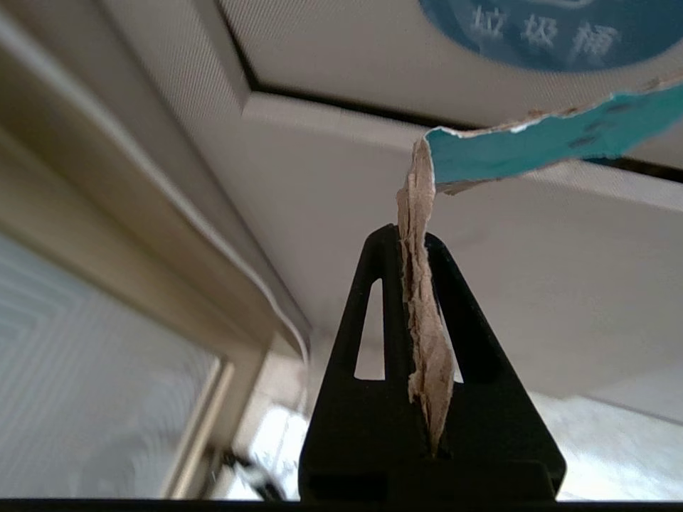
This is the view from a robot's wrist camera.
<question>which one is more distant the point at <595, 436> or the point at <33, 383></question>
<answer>the point at <595, 436></answer>
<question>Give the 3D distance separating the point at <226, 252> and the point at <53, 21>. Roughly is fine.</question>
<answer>0.25 m</answer>
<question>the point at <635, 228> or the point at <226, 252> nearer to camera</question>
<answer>the point at <635, 228></answer>
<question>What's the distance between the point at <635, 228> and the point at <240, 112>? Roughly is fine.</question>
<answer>0.24 m</answer>
